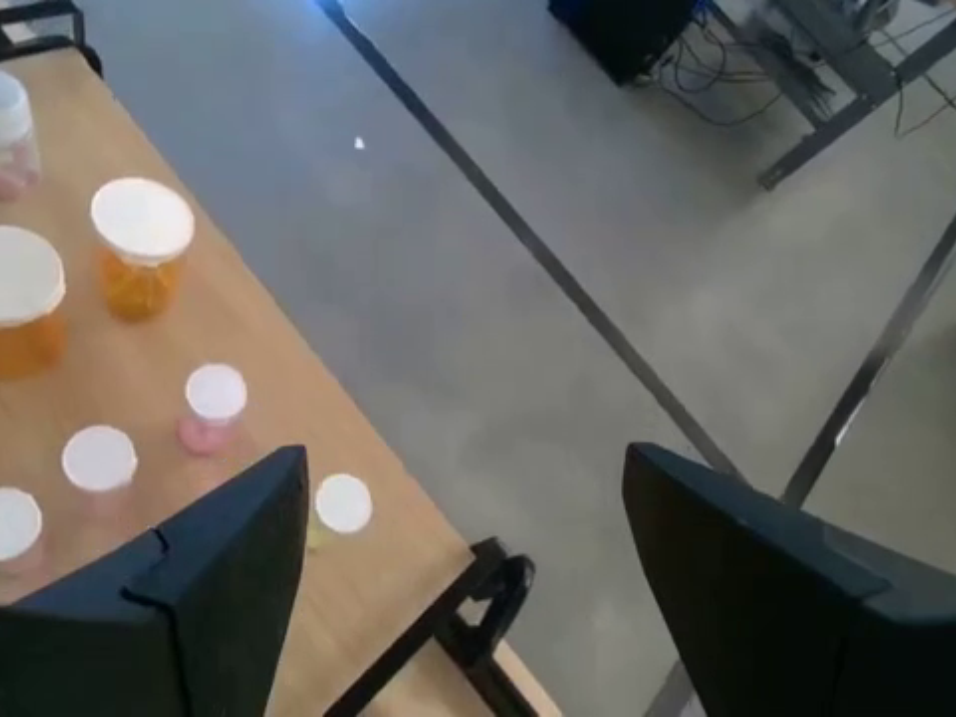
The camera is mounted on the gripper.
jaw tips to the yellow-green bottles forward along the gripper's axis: 5.9 inches
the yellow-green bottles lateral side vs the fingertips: Left
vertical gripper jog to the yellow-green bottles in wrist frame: 4.1 inches down
